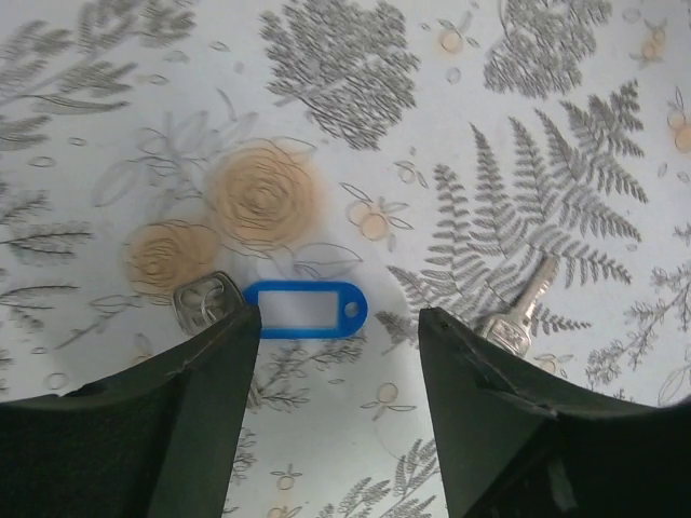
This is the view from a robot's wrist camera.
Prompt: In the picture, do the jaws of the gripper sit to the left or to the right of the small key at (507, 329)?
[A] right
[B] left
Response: B

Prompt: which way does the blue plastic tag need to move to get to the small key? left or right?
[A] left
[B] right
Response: B

